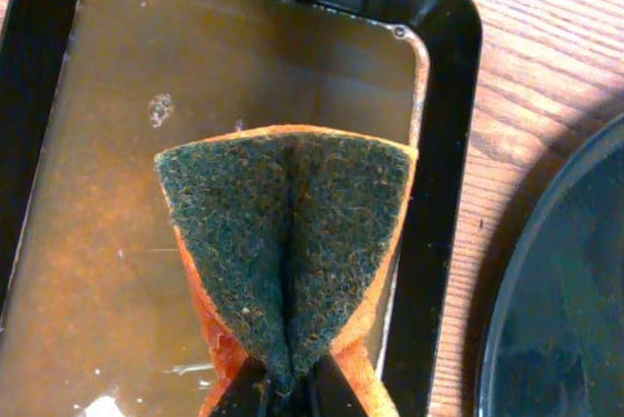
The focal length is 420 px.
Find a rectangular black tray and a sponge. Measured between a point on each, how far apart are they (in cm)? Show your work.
Rectangular black tray: pixel (435, 9), depth ≈ 19.1 cm
Sponge: pixel (286, 194), depth ≈ 9.1 cm
Difference across the image ≈ 11.3 cm
Depth difference = 19.1 - 9.1 = 10.0 cm
Distance = sqrt(difference across the image^2 + depth difference^2) = sqrt(11.3^2 + 10.0^2) = 15.1 cm
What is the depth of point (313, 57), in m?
0.205
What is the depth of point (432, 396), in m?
0.212
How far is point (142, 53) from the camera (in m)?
0.192
